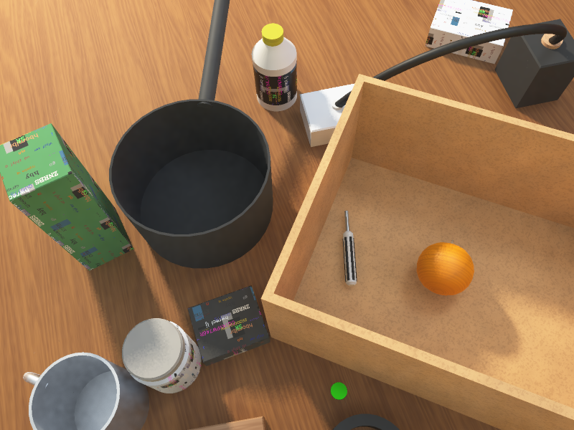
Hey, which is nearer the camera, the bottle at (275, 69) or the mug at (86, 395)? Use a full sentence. Comparing how far the bottle at (275, 69) and the mug at (86, 395) are from the camera, the nearer is the mug.
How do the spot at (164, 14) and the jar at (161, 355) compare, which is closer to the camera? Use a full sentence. Looking at the spot at (164, 14) and the jar at (161, 355), the camera sits closer to the jar at (161, 355).
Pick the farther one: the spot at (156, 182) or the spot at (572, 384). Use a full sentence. Seen from the camera, of the spot at (156, 182) and the spot at (572, 384) the further one is the spot at (156, 182).
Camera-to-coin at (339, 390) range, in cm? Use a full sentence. Looking through the camera, the coin at (339, 390) is about 59.3 centimetres away.
